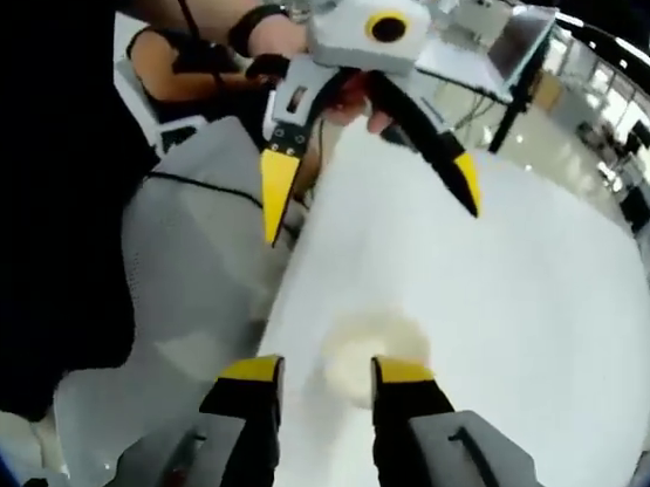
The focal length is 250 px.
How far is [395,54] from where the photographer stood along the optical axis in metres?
0.129

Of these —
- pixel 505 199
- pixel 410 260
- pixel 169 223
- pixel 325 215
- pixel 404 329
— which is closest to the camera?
pixel 404 329

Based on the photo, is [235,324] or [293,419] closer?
[293,419]

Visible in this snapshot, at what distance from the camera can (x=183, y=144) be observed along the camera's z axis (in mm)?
197

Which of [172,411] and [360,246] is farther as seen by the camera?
[360,246]

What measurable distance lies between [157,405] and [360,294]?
0.823 feet

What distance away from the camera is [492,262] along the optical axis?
305 mm

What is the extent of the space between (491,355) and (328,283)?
228 mm

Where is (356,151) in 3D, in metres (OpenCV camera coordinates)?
(0.056, -0.163, 0.418)

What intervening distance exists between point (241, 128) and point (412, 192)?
0.873ft

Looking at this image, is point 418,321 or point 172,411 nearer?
point 172,411

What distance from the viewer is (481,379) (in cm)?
22.0

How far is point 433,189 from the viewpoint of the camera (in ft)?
1.236

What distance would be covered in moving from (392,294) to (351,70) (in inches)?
9.33

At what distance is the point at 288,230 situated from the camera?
329 mm

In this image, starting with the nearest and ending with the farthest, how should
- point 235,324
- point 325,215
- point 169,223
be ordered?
point 169,223 < point 235,324 < point 325,215

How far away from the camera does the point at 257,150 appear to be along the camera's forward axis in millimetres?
261

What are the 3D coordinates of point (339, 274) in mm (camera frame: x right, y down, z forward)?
(17, 37, 294)

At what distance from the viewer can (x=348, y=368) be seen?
146 mm

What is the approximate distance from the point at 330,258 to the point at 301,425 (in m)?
0.198

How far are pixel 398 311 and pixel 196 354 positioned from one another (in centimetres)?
22.7

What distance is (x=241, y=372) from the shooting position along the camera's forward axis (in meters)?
0.088

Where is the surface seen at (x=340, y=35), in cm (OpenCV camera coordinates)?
(1.0, -13.0, 11.5)
